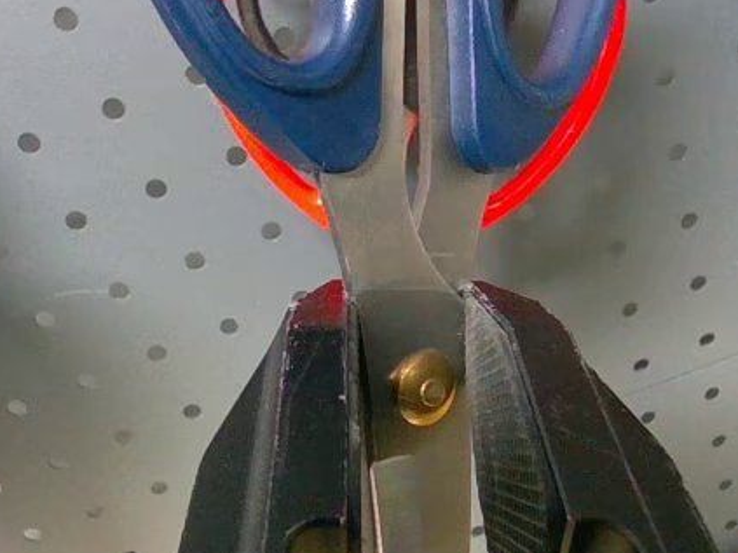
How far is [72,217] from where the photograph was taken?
0.21 meters

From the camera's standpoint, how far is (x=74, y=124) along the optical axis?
0.20m

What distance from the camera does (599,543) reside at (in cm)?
6.2

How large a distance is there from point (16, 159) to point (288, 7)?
0.311 feet

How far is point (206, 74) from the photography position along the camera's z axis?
7.6 cm

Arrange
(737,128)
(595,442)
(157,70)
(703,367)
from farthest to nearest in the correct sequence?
(703,367)
(737,128)
(157,70)
(595,442)

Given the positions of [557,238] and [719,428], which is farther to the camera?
[719,428]

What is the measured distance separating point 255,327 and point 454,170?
157 mm

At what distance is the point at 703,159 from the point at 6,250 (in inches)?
9.23

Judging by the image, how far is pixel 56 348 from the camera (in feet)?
0.77

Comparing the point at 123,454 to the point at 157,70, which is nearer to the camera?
the point at 157,70

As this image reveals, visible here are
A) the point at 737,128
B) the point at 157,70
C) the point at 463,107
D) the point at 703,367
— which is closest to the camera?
the point at 463,107

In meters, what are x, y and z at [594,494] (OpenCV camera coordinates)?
(0.020, 0.020, 0.063)

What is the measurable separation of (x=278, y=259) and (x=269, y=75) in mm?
153

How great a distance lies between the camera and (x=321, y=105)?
0.274 feet

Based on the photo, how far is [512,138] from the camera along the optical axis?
0.314 ft

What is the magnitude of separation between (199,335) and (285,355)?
6.72 inches

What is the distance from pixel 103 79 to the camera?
196 millimetres

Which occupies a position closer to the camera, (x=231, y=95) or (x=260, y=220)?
(x=231, y=95)

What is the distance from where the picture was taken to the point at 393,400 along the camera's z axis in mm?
97

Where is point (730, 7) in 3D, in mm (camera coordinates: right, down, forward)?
(113, -84, 212)

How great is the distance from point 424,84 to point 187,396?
0.19 meters

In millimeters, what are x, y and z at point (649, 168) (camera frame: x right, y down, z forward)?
(95, -37, 234)
